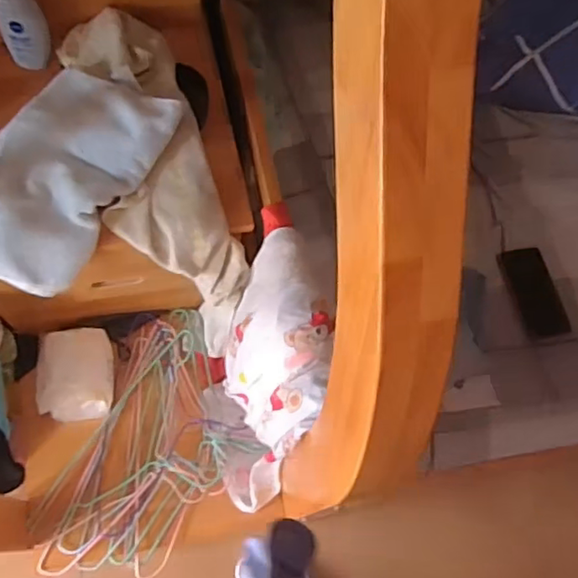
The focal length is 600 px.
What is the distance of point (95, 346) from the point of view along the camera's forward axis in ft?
3.060

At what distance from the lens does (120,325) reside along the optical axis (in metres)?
0.979

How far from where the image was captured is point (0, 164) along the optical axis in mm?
736

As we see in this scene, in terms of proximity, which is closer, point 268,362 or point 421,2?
point 421,2

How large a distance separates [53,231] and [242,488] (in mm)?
485

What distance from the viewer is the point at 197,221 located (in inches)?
31.04

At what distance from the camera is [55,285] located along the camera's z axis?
0.751 meters

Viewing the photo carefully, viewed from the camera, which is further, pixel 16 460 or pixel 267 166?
pixel 16 460

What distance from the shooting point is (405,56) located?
338mm

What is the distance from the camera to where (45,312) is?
37.82 inches

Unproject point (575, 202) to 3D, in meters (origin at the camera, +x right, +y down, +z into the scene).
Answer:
(0.506, -0.149, 1.159)

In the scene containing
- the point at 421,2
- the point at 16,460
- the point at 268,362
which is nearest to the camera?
the point at 421,2

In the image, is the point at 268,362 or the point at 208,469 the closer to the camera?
the point at 268,362

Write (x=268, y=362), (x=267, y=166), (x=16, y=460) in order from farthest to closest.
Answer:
(x=16, y=460) > (x=267, y=166) > (x=268, y=362)

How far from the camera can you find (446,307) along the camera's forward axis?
399mm

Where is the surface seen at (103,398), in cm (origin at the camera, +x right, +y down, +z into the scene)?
(-29.8, 17.7, 92.0)

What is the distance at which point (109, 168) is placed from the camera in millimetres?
763

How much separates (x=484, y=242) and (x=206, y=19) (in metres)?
0.565

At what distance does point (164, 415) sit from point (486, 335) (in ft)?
1.751

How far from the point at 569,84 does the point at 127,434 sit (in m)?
0.978

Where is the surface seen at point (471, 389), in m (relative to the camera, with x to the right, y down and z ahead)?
(0.279, 0.162, 0.973)

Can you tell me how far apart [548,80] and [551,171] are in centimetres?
15.7

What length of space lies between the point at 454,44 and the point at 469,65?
14 millimetres
